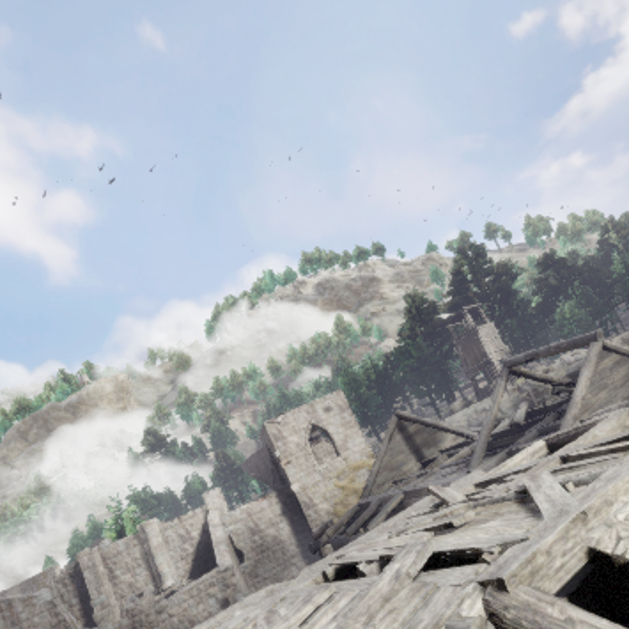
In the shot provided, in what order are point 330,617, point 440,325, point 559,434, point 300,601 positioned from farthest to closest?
point 440,325 → point 559,434 → point 300,601 → point 330,617

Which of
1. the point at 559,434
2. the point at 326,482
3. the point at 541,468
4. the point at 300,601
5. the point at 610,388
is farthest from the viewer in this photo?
the point at 326,482

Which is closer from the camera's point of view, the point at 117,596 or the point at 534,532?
the point at 534,532

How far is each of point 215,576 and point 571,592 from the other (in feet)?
81.4

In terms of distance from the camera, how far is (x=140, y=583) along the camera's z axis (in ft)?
128

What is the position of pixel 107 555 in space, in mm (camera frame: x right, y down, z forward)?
(-14544, 17245, 39481)

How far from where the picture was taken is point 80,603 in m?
38.4

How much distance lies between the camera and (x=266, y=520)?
3705cm

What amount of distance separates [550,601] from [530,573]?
0.36 m

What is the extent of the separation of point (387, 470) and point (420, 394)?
3498 cm

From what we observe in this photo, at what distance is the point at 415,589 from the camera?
517 centimetres

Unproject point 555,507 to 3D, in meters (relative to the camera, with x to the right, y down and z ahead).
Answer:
(2.53, 2.04, 5.52)

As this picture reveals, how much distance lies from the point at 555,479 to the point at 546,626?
3033 mm

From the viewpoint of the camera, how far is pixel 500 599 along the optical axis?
4.36 m

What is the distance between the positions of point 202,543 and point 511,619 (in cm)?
3973

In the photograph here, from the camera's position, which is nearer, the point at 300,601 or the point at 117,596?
the point at 300,601

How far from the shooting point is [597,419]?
10.8 m

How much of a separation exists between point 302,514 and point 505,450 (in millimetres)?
19522

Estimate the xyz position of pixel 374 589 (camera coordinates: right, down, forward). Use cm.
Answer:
(64, 291, 559)

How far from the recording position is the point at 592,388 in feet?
62.1

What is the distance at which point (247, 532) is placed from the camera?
3660 centimetres

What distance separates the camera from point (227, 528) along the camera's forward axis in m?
36.4

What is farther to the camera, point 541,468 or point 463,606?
point 541,468
